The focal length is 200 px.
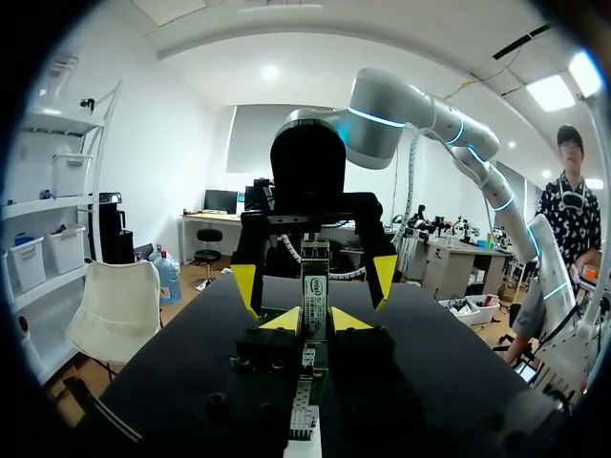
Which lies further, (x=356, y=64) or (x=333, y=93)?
(x=333, y=93)

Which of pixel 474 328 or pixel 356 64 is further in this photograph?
pixel 356 64

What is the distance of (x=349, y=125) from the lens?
27.6cm

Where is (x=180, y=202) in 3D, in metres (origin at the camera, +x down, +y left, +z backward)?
(-0.419, 1.822, -2.276)

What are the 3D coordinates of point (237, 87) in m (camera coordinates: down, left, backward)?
(-2.049, 1.086, -2.108)

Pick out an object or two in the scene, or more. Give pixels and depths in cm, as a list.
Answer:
- module [314,297]: 11.2 cm

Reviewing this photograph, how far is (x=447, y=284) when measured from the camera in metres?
1.61

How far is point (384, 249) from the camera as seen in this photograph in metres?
0.15

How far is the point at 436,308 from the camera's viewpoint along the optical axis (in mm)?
470

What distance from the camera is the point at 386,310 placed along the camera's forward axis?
0.47 meters

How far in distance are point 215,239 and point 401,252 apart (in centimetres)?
235.0

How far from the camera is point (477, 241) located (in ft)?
6.64

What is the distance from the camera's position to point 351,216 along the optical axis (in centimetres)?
19.2

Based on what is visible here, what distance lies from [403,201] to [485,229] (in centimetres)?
147.6

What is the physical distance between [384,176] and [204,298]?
117.61 inches

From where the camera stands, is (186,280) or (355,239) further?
(355,239)

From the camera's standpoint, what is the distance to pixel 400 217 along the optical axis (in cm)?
238.6

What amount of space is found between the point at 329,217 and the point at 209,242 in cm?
305.2
